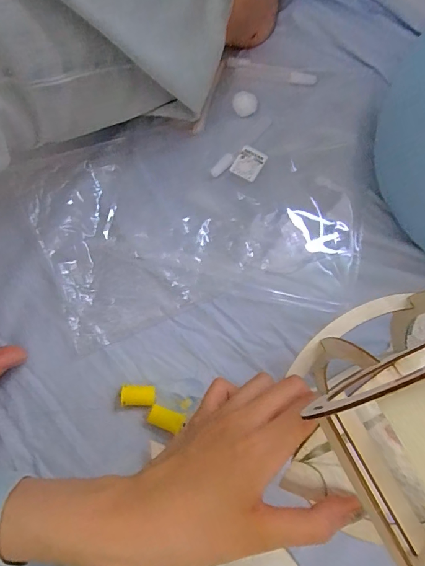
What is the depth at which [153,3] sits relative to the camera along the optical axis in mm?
346

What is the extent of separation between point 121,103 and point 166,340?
0.243 meters

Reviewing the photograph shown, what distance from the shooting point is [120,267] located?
15.78 inches

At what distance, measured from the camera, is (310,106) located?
47.5cm

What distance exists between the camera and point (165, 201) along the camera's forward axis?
43.4cm

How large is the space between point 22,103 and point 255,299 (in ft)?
0.880

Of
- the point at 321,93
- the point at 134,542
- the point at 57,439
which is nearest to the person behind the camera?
the point at 134,542

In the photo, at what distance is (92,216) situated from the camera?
41.4 centimetres

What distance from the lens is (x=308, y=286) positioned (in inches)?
15.92

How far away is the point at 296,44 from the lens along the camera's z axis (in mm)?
508

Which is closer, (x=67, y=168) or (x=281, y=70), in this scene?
(x=67, y=168)

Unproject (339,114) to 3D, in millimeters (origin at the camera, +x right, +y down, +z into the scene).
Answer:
(149, -198, 462)

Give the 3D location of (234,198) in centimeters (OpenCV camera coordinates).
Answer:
(2.4, -9.4, 43.4)

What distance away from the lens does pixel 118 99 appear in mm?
384

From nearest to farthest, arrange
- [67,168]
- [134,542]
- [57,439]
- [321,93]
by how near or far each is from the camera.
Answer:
[134,542] < [57,439] < [67,168] < [321,93]

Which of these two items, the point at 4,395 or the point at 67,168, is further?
the point at 67,168

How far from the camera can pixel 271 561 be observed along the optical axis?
323 millimetres

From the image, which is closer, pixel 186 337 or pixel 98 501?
pixel 98 501

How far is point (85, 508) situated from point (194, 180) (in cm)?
33.2

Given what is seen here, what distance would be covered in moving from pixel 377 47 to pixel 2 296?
0.525 m

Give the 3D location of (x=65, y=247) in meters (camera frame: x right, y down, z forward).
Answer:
(-0.152, -0.037, 0.400)

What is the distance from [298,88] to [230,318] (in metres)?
0.304

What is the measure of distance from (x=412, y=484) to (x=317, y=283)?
0.216 metres
